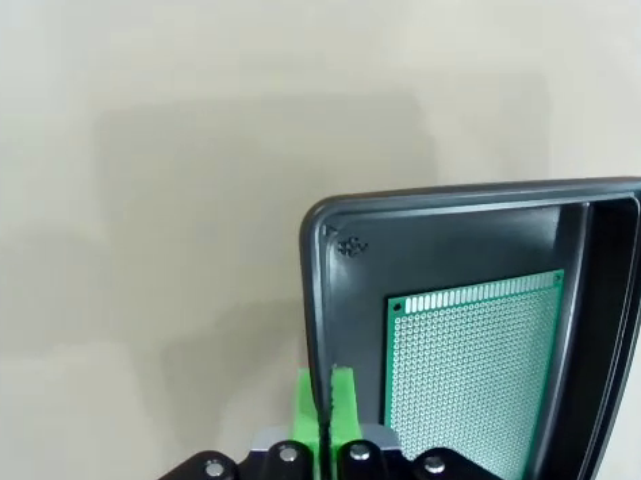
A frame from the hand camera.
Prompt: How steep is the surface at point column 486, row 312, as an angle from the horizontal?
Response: approximately 6 degrees

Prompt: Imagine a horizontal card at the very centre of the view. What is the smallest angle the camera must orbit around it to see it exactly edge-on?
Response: approximately 66 degrees

